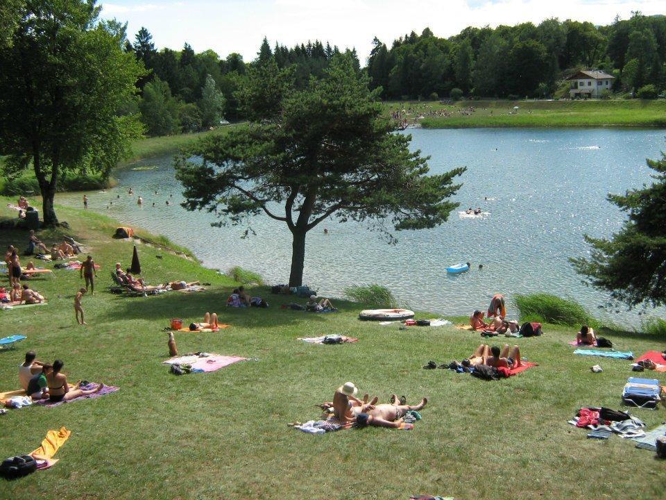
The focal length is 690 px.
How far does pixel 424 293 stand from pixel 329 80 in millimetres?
11699

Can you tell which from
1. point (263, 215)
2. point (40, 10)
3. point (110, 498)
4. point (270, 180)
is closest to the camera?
point (110, 498)

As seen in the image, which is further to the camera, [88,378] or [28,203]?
[28,203]

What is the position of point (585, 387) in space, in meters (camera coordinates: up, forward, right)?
(-3.09, 15.62, 5.69)

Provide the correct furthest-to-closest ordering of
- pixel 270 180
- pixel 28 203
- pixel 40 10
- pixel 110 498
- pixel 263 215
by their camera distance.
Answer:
1. pixel 263 215
2. pixel 28 203
3. pixel 40 10
4. pixel 270 180
5. pixel 110 498

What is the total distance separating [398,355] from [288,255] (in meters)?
26.2

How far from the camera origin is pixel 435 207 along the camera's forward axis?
30.1 m

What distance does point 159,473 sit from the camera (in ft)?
39.7

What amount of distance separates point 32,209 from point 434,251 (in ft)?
80.3

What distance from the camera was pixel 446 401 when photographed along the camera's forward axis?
14.9 m

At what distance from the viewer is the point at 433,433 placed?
13.3 metres

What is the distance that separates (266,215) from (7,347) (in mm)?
38889

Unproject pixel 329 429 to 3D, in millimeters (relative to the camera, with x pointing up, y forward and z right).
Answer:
(-3520, 13578, -61)

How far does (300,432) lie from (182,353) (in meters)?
7.05

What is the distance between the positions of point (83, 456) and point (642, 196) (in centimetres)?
2250

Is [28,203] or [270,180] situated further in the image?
[28,203]

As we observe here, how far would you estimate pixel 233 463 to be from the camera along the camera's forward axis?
40.5 feet

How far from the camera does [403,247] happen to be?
45.4 meters

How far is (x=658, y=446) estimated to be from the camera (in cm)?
1167

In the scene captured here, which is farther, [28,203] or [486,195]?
[486,195]

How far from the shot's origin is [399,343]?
20969 millimetres

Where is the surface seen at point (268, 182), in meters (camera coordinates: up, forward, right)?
(2.98, 30.77, -2.85)

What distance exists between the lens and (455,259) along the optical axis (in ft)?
137
